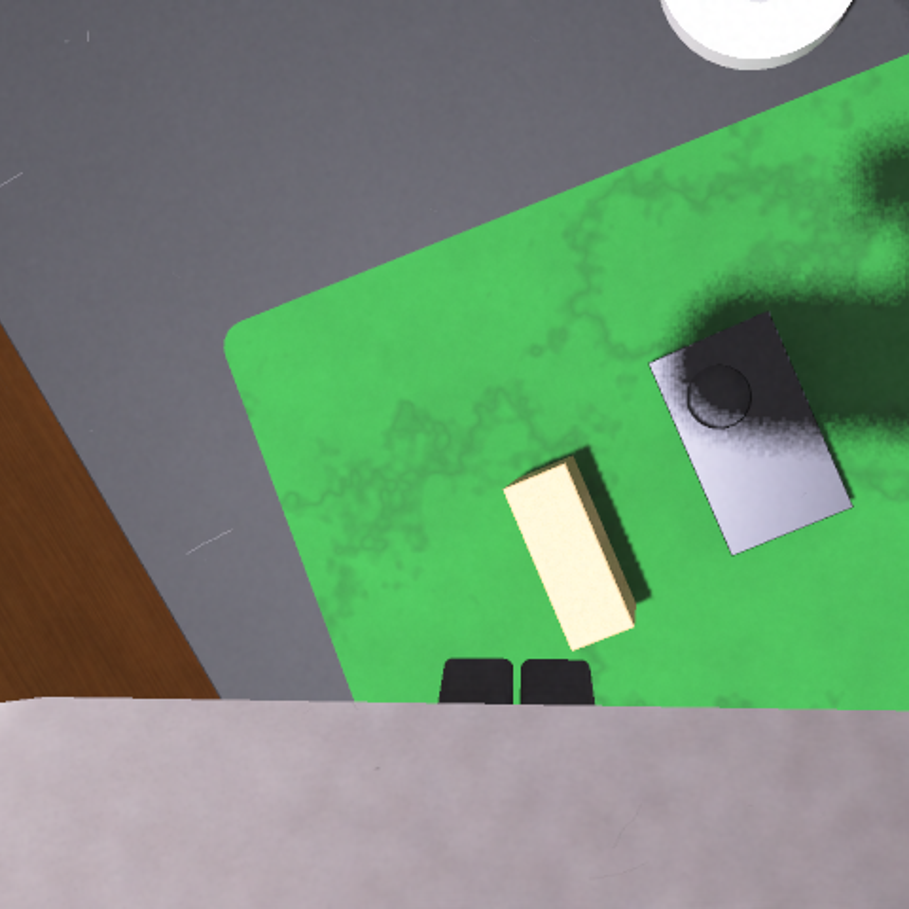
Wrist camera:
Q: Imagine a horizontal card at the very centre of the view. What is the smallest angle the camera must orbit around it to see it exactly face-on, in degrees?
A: 12 deg.
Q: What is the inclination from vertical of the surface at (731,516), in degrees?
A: 90 deg.
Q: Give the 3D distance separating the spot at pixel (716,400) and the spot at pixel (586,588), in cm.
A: 10.7 cm.
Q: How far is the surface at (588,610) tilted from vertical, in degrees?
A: 90 deg.
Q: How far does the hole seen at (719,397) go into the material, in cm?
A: 0.9 cm.
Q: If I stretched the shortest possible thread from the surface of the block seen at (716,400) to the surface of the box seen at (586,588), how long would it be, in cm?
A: 5.0 cm.
